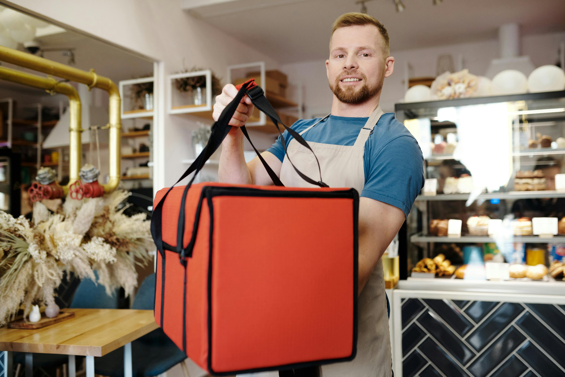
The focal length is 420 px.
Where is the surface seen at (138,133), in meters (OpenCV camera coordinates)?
(-1.08, -0.41, 3.17)

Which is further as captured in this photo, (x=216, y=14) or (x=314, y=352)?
(x=216, y=14)

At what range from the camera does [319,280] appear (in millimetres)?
595

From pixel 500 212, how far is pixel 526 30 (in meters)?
2.57

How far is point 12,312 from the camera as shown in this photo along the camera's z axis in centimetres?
180

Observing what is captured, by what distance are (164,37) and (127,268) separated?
199cm

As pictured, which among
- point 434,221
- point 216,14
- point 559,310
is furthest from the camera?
point 216,14

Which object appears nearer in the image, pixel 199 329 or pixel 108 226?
pixel 199 329

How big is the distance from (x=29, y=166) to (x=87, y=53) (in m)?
0.78

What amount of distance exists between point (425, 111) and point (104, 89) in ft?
6.66

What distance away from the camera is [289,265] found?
22.6 inches

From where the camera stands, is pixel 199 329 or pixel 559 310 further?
pixel 559 310

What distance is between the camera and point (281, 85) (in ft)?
15.2

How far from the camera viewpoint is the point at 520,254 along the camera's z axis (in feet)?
8.70

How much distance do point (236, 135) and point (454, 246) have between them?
93.2 inches

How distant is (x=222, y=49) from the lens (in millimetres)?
4129

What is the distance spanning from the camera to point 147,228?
2135 mm

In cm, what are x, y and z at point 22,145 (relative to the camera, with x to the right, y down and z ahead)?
(-148, -24, 241)

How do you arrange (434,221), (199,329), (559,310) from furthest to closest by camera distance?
(434,221), (559,310), (199,329)

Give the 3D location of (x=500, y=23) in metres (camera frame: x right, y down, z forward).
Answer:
(2.10, -1.59, 4.06)

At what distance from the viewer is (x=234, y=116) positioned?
0.79 meters

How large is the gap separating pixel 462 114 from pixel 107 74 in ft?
7.75

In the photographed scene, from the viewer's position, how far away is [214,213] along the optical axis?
53cm
